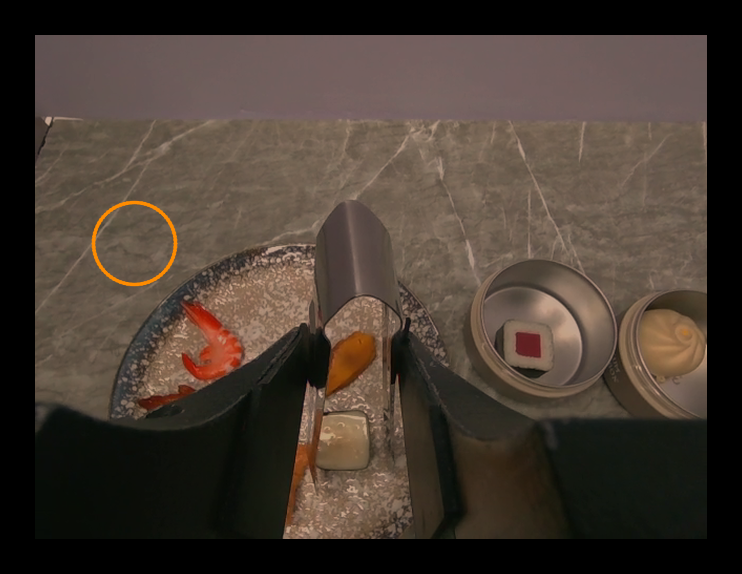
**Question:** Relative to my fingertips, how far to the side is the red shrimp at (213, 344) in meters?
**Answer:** left: 0.128 metres

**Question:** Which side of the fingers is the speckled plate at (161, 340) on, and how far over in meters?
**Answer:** left: 0.175 metres

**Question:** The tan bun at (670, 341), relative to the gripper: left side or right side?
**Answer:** right

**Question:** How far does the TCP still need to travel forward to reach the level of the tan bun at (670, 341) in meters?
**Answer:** about 0.102 metres

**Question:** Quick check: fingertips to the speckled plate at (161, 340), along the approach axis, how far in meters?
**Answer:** about 0.107 metres

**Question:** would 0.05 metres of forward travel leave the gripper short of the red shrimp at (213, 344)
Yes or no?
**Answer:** yes

